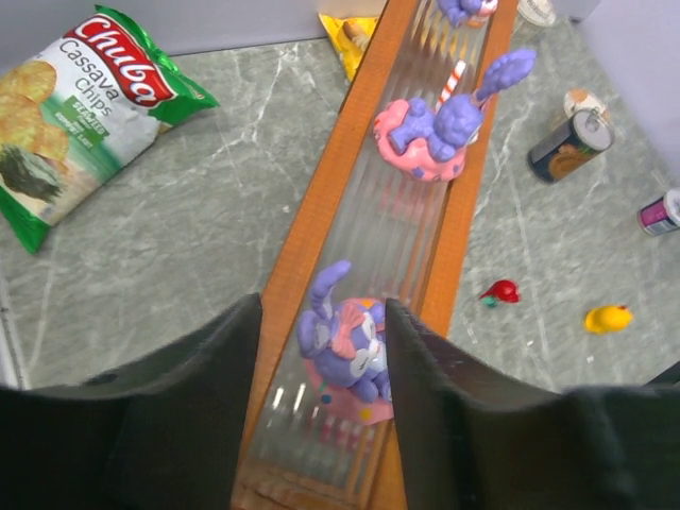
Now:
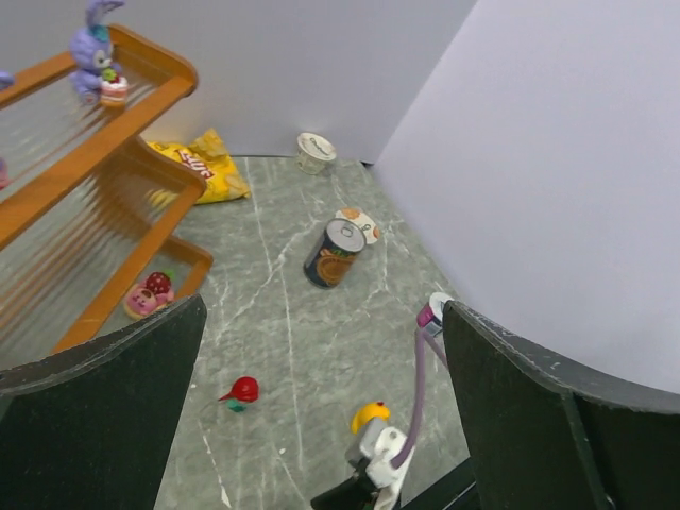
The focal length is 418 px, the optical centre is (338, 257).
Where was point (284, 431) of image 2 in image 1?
[529, 326]
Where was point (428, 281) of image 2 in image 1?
[646, 170]
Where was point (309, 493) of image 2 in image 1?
[555, 379]
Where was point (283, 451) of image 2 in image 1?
[530, 342]
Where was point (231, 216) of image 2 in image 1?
hidden
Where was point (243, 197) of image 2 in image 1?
hidden
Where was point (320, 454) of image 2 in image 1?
[560, 346]
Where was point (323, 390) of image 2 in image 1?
[557, 288]
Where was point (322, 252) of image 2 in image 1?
[562, 148]
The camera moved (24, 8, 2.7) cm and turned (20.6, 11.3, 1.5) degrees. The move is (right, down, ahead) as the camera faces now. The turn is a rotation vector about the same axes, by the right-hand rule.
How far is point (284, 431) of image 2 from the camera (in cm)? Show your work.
Same point in image 1: (529, 326)
Lens distortion: small
Corrected for the turn = (529, 326) rotated by (-20.6, -11.3, -1.5) degrees = (457, 482)
Disparity in x = 457 - 284 = 173 px
Pixels from centre = 457 - 338 = 119 px
Depth = (focal length × move right - pixels from centre × move ahead) / disparity = (418 × 24 - 119 × 2.7) / 173 = (10032 - 321.3) / 173 = 9710.7 / 173 = 56.1 cm
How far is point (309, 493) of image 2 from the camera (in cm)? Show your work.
Same point in image 1: (555, 379)
Lens distortion: small
Corrected for the turn = (555, 379) rotated by (-20.6, -11.3, -1.5) degrees = (493, 544)
Disparity in x = 493 - 309 = 184 px
Pixels from centre = 493 - 338 = 155 px
Depth = (focal length × move right - pixels from centre × move ahead) / disparity = (418 × 24 - 155 × 2.7) / 184 = (10032 - 418.5) / 184 = 9613.5 / 184 = 52.2 cm
